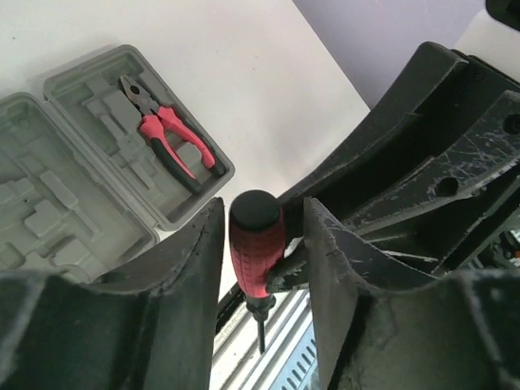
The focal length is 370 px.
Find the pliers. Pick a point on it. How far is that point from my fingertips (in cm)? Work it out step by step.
Where the fingertips would meet: pixel (263, 208), depth ≈ 14.9 cm
Pliers: pixel (159, 119), depth ≈ 43.0 cm
Ahead = object depth − fingertip depth = 43.0 − 14.9 = 28.1 cm
Right of the fingertips ≈ -12.6 cm
Down from the fingertips ≈ -6.8 cm
Distance = √(ahead² + right² + down²) = √(28.1² + (-12.6)² + (-6.8)²) = 31.5 cm
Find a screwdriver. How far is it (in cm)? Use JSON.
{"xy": [257, 228], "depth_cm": 12.9}
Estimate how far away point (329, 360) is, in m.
0.09
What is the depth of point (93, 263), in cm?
35.0
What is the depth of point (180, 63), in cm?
49.6
